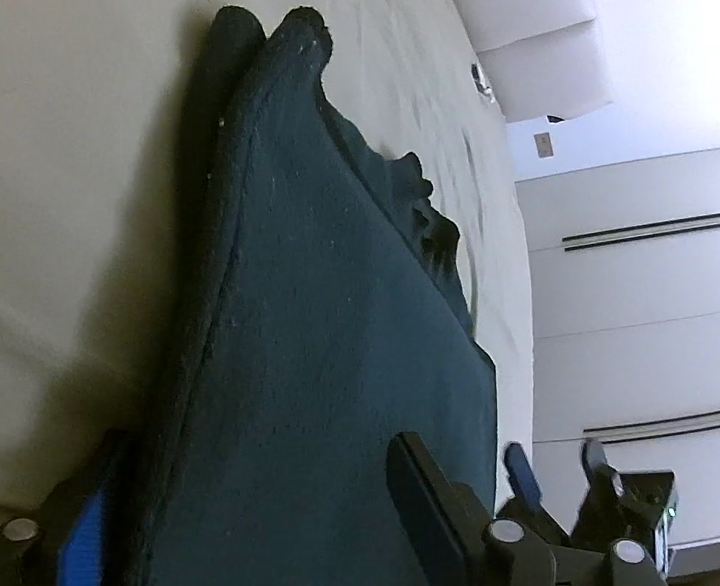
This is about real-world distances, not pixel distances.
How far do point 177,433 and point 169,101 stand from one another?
0.111 m

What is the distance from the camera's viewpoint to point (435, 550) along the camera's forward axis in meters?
0.082

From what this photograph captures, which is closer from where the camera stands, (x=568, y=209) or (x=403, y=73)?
(x=403, y=73)

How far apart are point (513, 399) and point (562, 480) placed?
117.1 centimetres

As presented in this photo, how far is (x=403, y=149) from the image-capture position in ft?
1.282

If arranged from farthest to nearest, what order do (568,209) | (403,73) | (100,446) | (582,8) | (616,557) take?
(568,209)
(582,8)
(403,73)
(100,446)
(616,557)

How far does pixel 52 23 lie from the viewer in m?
0.096

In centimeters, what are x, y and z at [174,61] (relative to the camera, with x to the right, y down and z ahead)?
(-6.4, -8.8, 14.4)

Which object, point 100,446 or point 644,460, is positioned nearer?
point 100,446

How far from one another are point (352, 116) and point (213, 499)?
258 mm

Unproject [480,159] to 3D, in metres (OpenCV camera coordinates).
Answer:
(0.251, -0.267, 0.879)

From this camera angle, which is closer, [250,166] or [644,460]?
[250,166]

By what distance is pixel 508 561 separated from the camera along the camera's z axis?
67 millimetres

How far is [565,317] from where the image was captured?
1992mm

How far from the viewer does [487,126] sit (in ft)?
3.893

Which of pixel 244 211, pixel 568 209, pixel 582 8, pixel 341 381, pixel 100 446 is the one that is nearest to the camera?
pixel 100 446

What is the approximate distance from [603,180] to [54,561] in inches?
104.55

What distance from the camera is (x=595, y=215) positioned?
2.150 metres

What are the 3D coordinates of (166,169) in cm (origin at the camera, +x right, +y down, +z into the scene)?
(-6.1, -4.1, 13.5)

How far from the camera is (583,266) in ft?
6.768

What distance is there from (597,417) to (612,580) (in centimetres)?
200.6

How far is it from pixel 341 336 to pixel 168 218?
8.5 cm

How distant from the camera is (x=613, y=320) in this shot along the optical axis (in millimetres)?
1890
